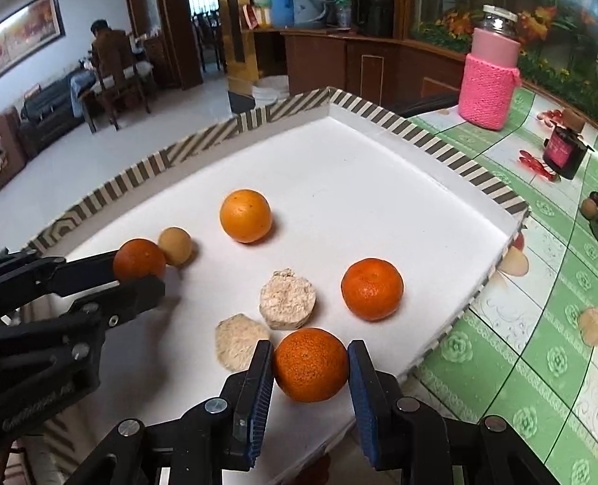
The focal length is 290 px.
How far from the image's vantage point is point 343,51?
111.7 centimetres

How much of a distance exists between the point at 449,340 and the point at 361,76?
1380 mm

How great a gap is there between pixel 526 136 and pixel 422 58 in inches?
37.17

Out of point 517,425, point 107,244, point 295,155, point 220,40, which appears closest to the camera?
point 517,425

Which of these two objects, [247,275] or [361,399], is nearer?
[361,399]

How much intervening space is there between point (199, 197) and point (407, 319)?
0.173 meters

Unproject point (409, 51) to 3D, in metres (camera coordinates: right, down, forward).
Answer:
(0.475, -0.862, 1.031)

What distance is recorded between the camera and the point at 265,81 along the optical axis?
5.686 feet

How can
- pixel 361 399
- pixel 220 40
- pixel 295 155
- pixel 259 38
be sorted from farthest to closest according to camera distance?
pixel 220 40, pixel 259 38, pixel 295 155, pixel 361 399

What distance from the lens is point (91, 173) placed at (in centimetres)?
188.6

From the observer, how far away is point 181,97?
9.212 feet

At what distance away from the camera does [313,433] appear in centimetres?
11.4

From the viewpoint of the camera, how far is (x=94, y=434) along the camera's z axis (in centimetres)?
10.6

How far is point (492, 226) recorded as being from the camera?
7.77 inches

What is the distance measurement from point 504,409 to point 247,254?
18.2 cm

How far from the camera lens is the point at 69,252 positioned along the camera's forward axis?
187 mm

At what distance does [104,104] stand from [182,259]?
3199 mm

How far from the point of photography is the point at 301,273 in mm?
174

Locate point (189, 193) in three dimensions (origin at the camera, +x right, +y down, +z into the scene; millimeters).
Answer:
(-88, -41, 223)

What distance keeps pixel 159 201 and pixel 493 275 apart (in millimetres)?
259

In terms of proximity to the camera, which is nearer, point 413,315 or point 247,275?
point 413,315

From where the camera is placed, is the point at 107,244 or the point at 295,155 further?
the point at 295,155

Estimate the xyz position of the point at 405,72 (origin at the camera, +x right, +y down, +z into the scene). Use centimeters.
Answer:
(47.5, -80.0, 112.4)
